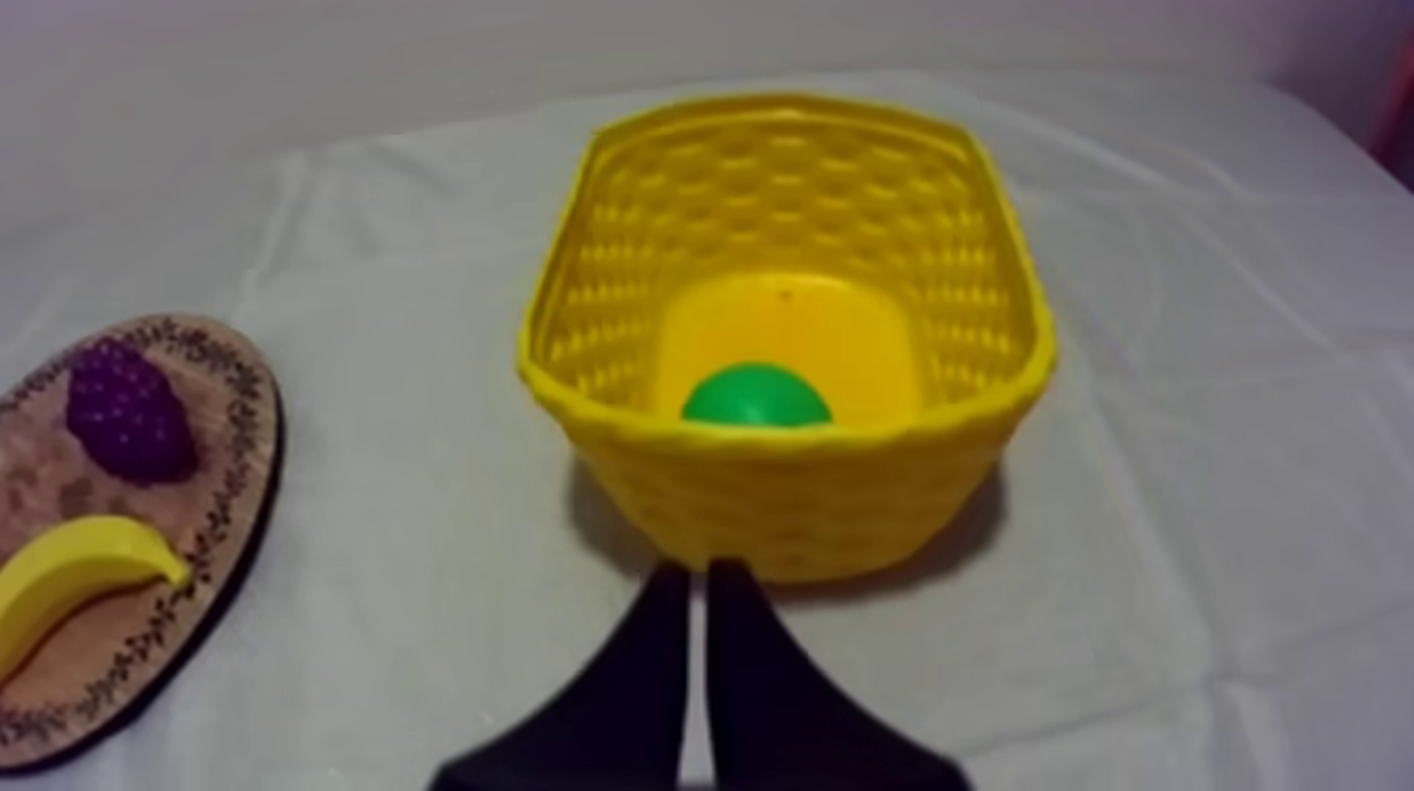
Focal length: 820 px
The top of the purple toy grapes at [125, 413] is 50mm above the tabletop.
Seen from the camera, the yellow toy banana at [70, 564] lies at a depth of 281mm.
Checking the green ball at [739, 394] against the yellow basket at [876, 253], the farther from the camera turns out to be the yellow basket.
